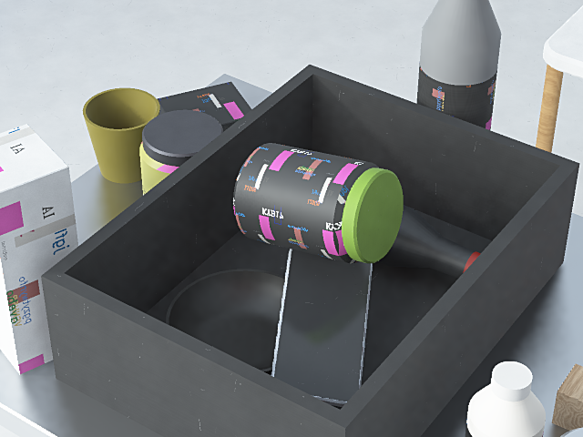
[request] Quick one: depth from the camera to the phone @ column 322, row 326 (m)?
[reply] 1.20 m
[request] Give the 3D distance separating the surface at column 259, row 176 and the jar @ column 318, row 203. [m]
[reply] 0.07 m
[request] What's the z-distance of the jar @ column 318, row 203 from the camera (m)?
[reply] 1.17 m
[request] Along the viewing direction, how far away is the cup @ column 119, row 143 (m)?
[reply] 1.40 m
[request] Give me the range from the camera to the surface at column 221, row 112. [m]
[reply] 1.49 m
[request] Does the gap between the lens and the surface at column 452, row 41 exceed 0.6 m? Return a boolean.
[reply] true
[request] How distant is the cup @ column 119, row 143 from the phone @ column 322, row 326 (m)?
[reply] 0.33 m
